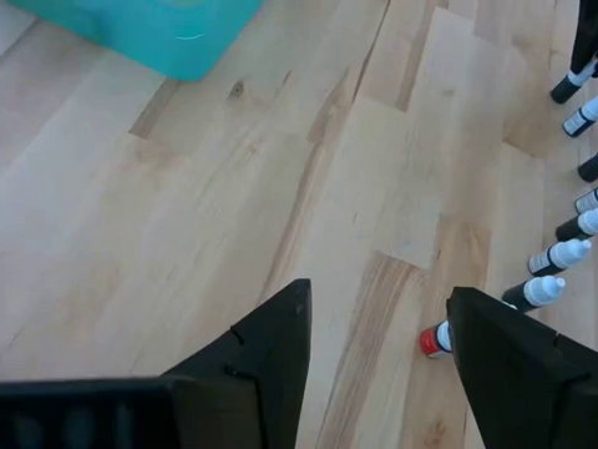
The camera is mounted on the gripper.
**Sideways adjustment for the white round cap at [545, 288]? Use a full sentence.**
With respect to the gripper tips, the lateral displacement of the white round cap at [545, 288] is 4.4 inches to the right.

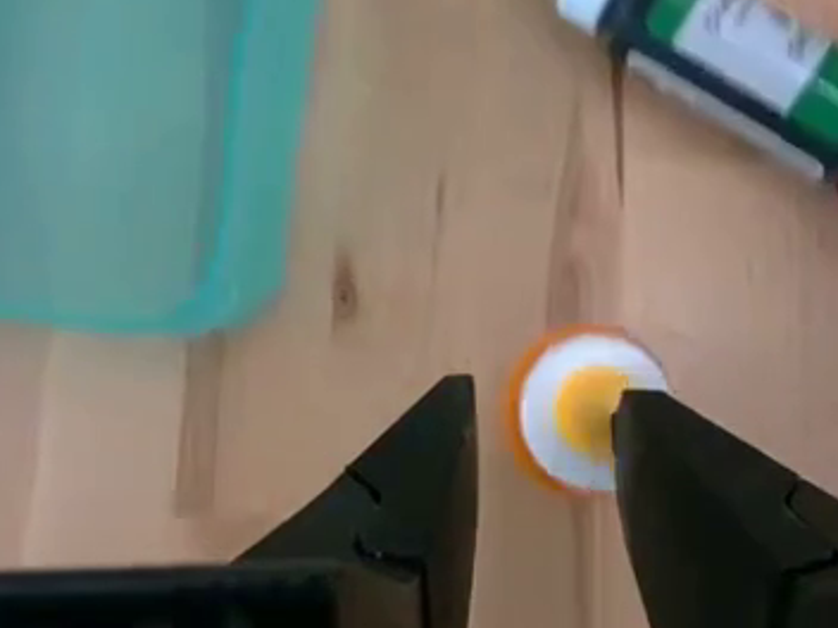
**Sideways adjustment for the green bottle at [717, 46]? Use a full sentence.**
With respect to the gripper tips, the lateral displacement of the green bottle at [717, 46] is 2.1 inches to the right.

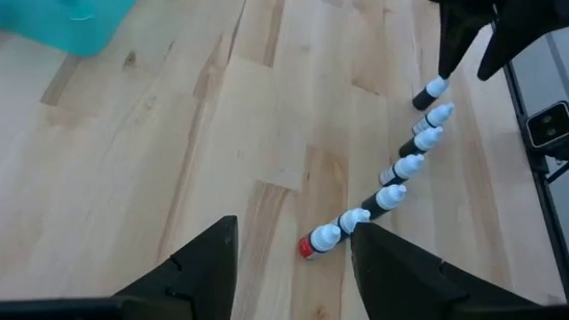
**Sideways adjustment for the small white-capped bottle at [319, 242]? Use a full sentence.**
With respect to the gripper tips, the lateral displacement of the small white-capped bottle at [319, 242] is 1.0 inches to the right.

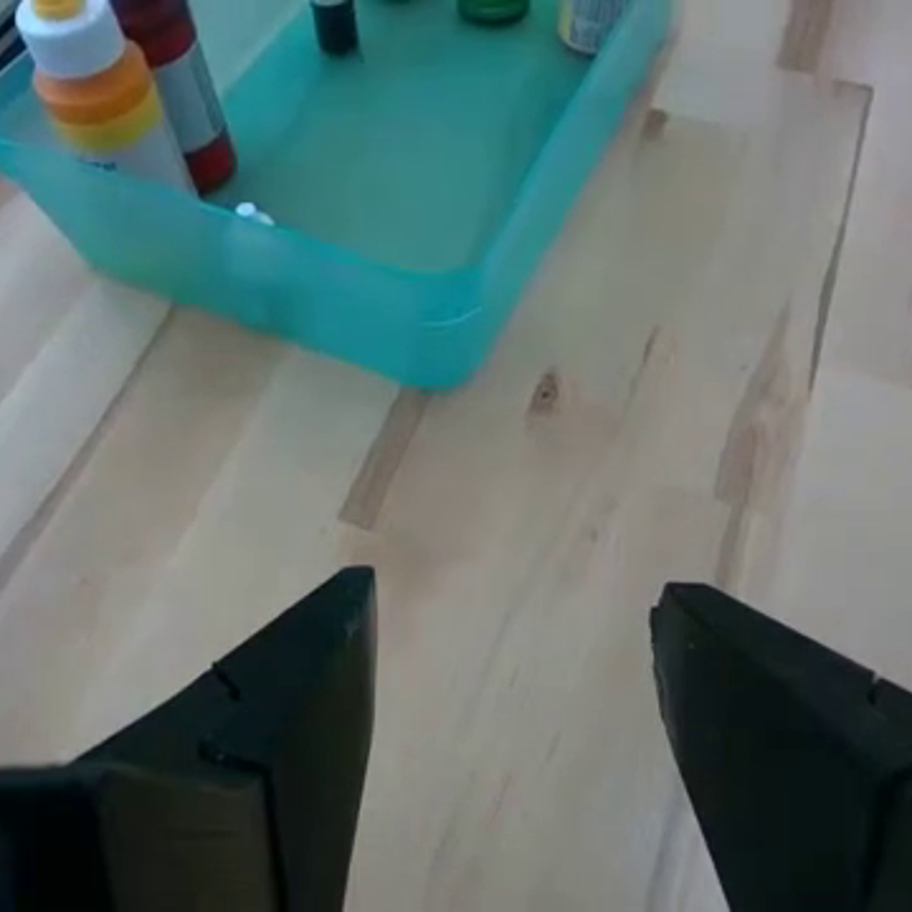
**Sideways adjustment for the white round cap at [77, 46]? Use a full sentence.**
With respect to the gripper tips, the lateral displacement of the white round cap at [77, 46] is 4.7 inches to the left.

